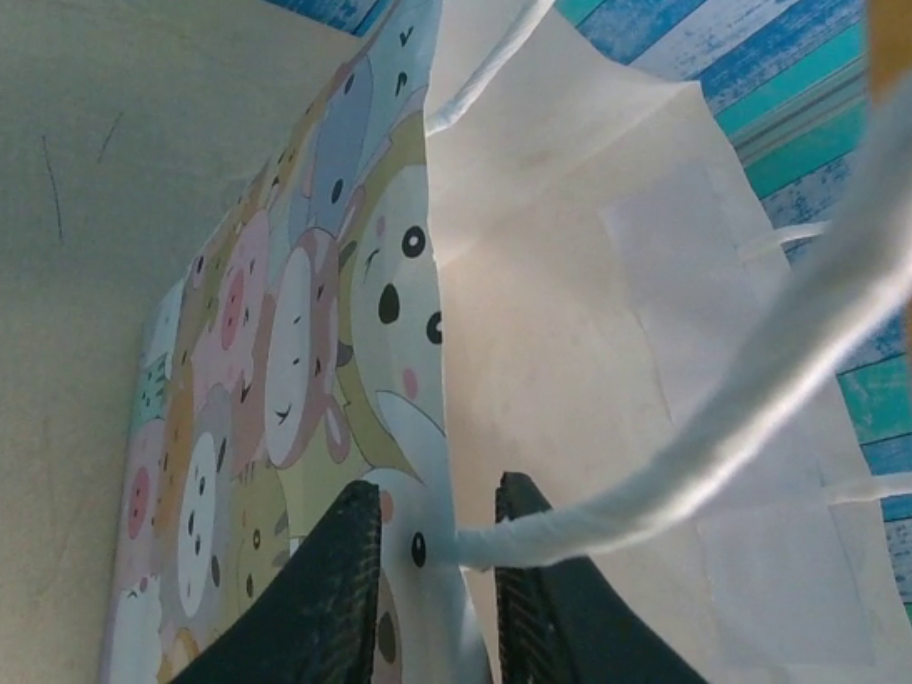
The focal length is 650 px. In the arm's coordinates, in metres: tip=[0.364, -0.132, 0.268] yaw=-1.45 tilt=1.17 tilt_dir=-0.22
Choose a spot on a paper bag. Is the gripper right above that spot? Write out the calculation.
Paper bag: pixel (315, 351)
Where the gripper would land: (439, 510)
Offset right in the picture ≈ -0.005 m
Offset up in the picture ≈ 0.039 m
Picture right, in the arm's axes = (cos(yaw), sin(yaw)) = (cos(-1.45), sin(-1.45)) = (0.121, -0.993)
Picture up, in the arm's axes = (-sin(yaw), cos(yaw)) = (0.993, 0.121)
Move = offset right × picture right + offset up × picture up = -0.005 × (0.121, -0.993) + 0.039 × (0.993, 0.121) = (0.038, 0.010) m
New position = tip + move = (0.364, -0.132) + (0.038, 0.010) = (0.402, -0.122) m
Distance to move = √(0.038² + 0.010²) = 0.039 m
Lined up (within 0.02 m)? 0.039 ≥ 0.02, so no
